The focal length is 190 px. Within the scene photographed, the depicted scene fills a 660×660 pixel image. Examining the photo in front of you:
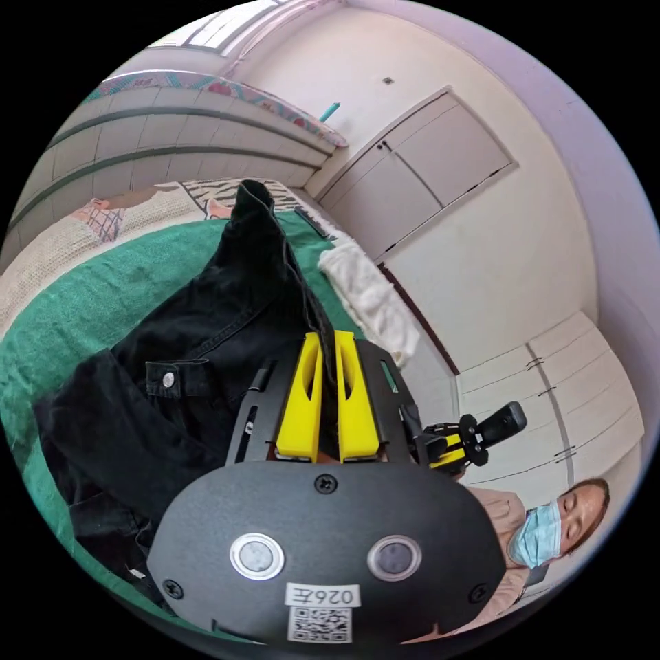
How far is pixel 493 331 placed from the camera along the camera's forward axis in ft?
7.77

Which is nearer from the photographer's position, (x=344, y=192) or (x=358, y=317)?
(x=358, y=317)

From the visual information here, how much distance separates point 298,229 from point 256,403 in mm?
821

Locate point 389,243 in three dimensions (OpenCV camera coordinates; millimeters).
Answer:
(750, -1193, 2297)

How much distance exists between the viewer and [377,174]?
1788 millimetres

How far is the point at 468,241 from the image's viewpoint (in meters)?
1.86

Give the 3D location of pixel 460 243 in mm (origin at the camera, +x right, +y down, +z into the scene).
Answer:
(1588, -1141, 1924)

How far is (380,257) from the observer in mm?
2461

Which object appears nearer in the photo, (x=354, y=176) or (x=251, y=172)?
(x=251, y=172)

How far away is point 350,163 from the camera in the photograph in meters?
1.78

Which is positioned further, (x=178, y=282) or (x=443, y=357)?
(x=443, y=357)

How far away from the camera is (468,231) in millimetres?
1794

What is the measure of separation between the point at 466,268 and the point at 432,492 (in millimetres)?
2802

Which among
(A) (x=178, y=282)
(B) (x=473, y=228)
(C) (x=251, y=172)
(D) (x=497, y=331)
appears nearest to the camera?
(A) (x=178, y=282)

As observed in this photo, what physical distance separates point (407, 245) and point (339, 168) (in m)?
1.30

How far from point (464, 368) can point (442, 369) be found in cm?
59.1

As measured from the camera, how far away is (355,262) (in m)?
0.81

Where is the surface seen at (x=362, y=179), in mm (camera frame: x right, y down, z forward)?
(372, -1883, 1883)

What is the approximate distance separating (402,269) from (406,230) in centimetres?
53.5

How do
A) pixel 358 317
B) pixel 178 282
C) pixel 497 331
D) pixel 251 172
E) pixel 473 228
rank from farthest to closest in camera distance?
pixel 497 331, pixel 473 228, pixel 251 172, pixel 358 317, pixel 178 282

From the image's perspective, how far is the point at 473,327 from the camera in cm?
247.7

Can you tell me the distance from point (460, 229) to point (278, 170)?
2.17m

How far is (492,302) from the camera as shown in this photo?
2130 millimetres
